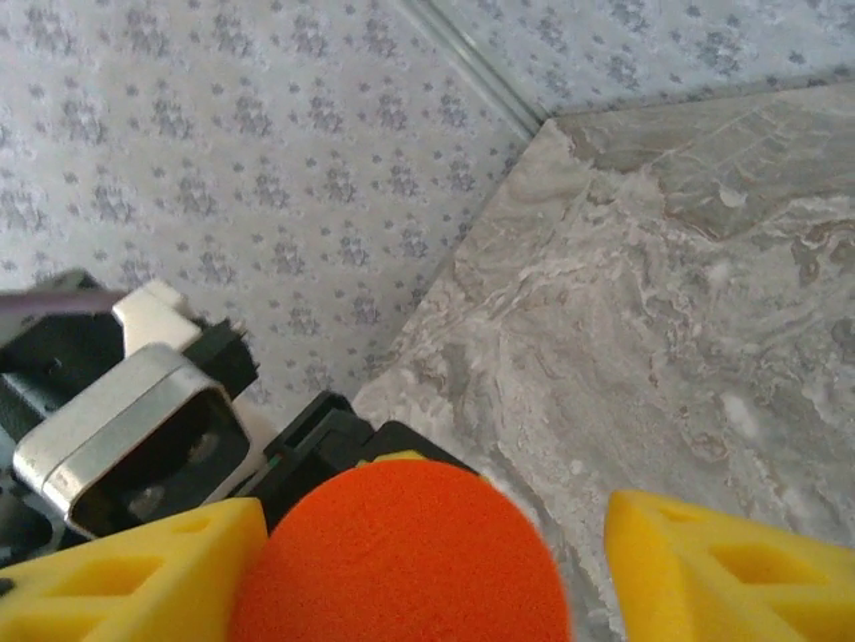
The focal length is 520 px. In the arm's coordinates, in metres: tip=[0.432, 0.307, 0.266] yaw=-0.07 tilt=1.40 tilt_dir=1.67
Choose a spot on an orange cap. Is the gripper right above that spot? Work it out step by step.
Orange cap: at (398, 551)
Where the gripper would land: (435, 519)
Gap right in the image ≈ 0.001 m
Gap up in the image ≈ -0.010 m
Image right, in the arm's axes = (cos(yaw), sin(yaw)) = (cos(-0.07), sin(-0.07)) = (0.998, -0.070)
Image up, in the arm's axes = (-sin(yaw), cos(yaw)) = (0.070, 0.998)
Move = gap right × image right + gap up × image up = 0.001 × (0.998, -0.070) + (-0.010) × (0.070, 0.998) = (0.000, -0.010) m
New position = tip + move = (0.432, 0.307) + (0.000, -0.010) = (0.432, 0.297) m
Distance to move = √(0.000² + (-0.010)²) = 0.010 m
Lined up (within 0.02 m)? 0.010 < 0.02, so yes
